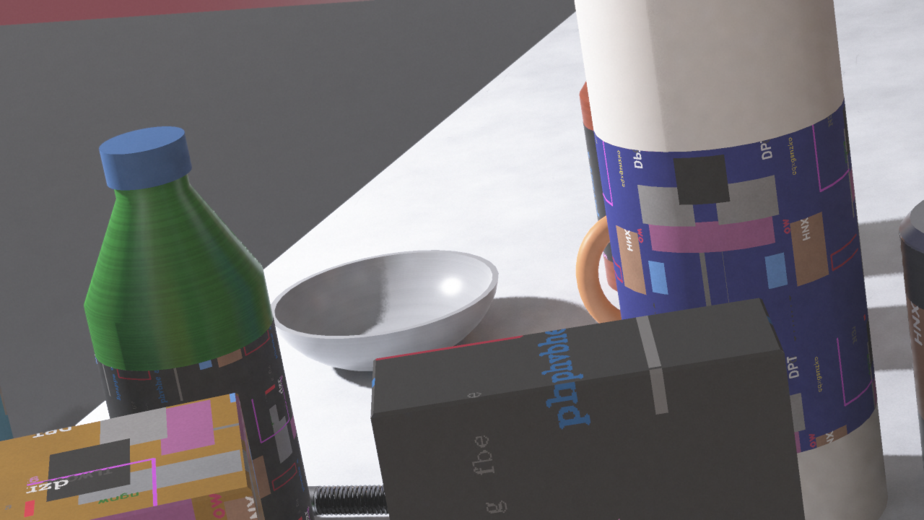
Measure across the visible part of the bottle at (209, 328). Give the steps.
Physical size ≈ 6.3 cm
Opposite edges: (95, 352), (272, 315)
Size in the image = sqrt((272 - 95)^2 + (352 - 315)^2) = 181 px
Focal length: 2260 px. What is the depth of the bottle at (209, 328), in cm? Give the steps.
Distance from the camera = focal length * physical size / size in the image = 2260 * 6.3 / 181 = 78.7 cm
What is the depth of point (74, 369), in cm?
367.4
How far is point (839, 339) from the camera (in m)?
0.787
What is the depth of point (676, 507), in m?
0.530
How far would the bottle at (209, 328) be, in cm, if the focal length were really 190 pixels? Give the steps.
Distance from the camera = focal length * physical size / size in the image = 190 * 6.3 / 181 = 6.6 cm
